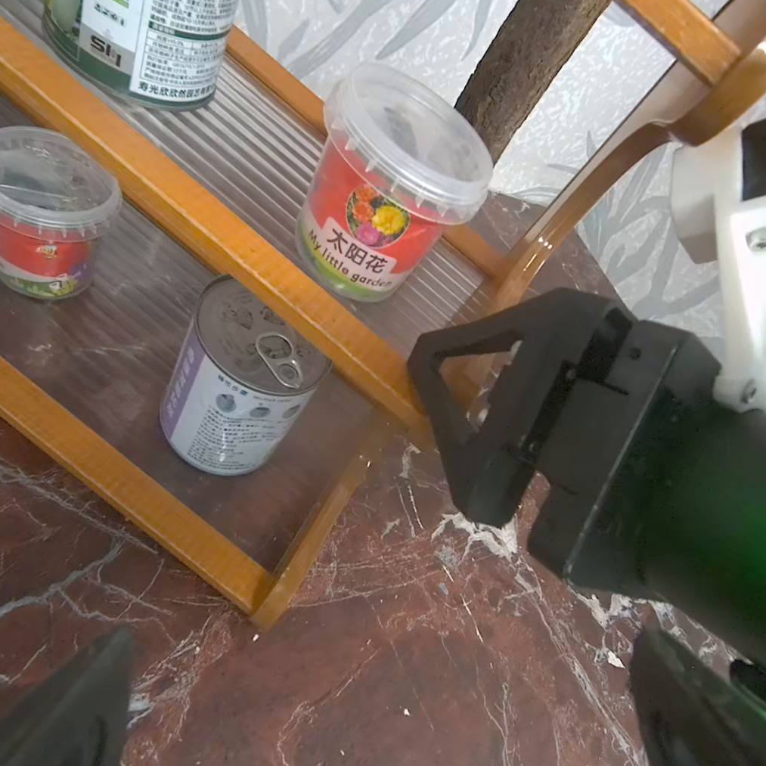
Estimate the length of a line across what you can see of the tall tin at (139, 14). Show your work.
Physical size ≈ 7.4 cm
Endpoints: (44, 14), (234, 14)
Size in pixels = 234 - 44 = 190 px
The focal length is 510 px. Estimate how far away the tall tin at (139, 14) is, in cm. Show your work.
Distance = focal length * physical size / size in pixels = 510 * 7.4 / 190 = 19.9 cm
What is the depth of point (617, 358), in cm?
13.8
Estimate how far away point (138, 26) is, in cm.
19.9
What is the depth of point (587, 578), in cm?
13.0
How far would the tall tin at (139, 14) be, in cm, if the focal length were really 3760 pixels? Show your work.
Distance = focal length * physical size / size in pixels = 3760 * 7.4 / 190 = 146.4 cm
